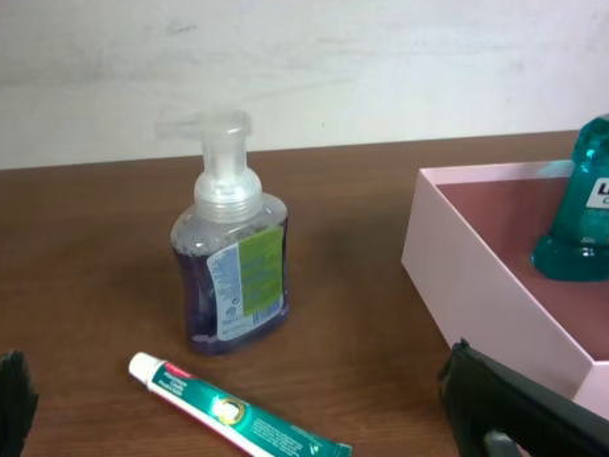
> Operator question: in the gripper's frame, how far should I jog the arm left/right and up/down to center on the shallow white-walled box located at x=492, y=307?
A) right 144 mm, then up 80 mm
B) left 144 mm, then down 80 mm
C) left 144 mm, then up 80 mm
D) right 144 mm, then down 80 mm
D
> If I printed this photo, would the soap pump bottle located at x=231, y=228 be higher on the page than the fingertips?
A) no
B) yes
B
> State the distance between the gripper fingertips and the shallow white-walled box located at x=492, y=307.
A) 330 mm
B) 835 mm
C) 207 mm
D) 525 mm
C
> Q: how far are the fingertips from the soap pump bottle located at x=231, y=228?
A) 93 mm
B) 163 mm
B
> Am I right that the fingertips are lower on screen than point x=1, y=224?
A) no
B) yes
B
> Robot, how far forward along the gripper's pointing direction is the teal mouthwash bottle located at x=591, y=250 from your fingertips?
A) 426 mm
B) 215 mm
B
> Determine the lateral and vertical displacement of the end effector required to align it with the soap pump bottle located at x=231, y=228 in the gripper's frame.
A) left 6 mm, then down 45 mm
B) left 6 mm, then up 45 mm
A
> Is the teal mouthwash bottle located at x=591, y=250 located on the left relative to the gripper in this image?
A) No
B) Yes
A
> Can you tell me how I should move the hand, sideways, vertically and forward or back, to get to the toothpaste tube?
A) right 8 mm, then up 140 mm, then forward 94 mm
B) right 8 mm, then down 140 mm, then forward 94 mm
B
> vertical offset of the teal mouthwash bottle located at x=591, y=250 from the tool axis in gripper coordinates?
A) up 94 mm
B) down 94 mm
B
